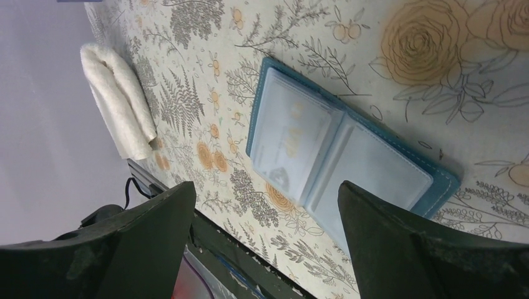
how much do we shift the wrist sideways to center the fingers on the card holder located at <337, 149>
1.9 in right
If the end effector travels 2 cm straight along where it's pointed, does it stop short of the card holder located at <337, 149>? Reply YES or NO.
YES
